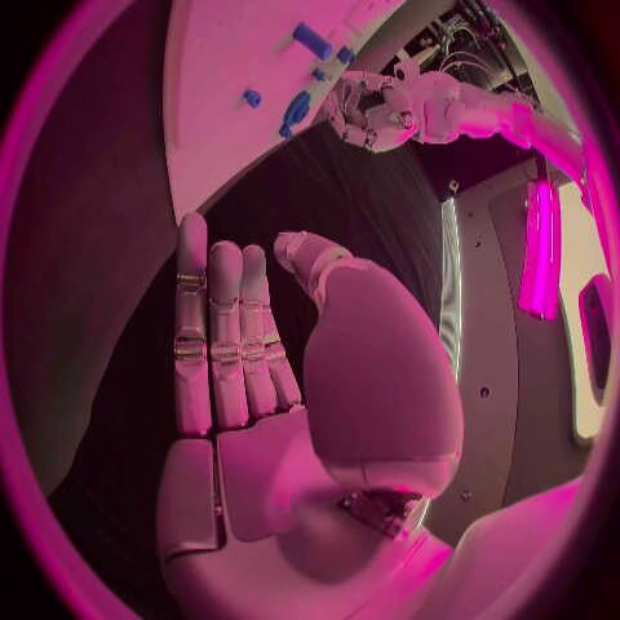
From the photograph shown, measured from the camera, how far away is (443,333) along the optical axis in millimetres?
1521

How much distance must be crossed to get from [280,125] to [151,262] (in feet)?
0.92

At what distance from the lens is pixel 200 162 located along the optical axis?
0.15 metres

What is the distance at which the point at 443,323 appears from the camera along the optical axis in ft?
5.19

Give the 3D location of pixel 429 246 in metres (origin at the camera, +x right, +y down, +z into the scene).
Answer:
(1.367, -0.561, 1.594)

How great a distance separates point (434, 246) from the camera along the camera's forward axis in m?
1.71

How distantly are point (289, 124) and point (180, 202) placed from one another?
8.60 inches

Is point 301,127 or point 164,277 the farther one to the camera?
point 301,127

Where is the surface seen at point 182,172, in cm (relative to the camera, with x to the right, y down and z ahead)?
(-12.8, -11.3, 13.1)

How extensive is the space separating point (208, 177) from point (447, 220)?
302.2 centimetres

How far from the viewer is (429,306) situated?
1.50 metres

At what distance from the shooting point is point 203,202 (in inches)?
8.38

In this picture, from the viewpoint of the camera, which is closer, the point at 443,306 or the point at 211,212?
the point at 211,212

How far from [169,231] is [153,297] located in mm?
94

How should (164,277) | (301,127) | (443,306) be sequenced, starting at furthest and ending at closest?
(443,306)
(301,127)
(164,277)

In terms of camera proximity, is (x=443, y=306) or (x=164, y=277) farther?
(x=443, y=306)

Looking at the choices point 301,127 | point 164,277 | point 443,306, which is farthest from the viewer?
point 443,306

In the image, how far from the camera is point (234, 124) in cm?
14.6

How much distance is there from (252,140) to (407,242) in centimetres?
143.1

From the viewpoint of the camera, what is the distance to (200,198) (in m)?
0.20

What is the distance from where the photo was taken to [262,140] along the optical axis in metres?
0.24

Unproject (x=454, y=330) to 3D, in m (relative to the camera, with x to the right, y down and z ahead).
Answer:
(1.564, 0.177, 1.439)

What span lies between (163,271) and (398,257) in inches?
52.33
